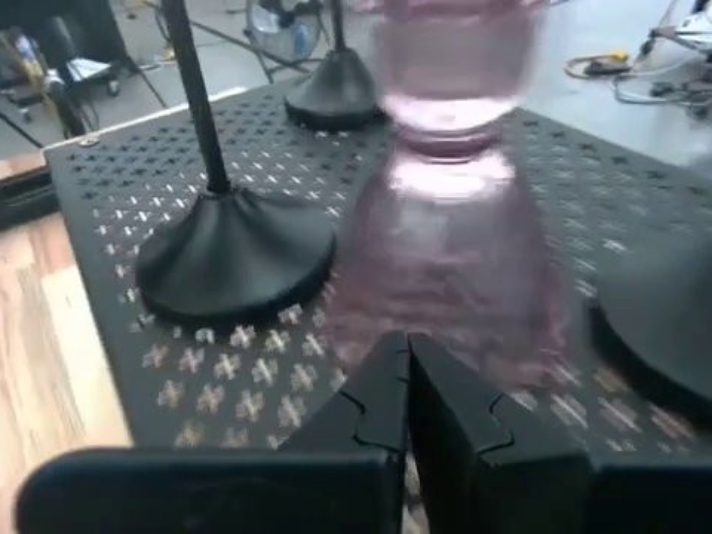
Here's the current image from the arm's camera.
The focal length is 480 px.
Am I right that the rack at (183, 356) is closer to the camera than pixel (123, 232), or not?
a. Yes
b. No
a
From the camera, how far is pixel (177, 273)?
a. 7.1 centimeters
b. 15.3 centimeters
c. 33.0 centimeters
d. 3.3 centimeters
b
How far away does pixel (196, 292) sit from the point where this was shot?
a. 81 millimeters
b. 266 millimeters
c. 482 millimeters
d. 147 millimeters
d
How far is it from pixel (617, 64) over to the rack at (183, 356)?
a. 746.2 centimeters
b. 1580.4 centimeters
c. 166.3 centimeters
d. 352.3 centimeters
d
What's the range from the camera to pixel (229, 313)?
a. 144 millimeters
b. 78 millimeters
a
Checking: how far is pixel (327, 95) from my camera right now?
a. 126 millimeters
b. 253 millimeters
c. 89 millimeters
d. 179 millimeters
b
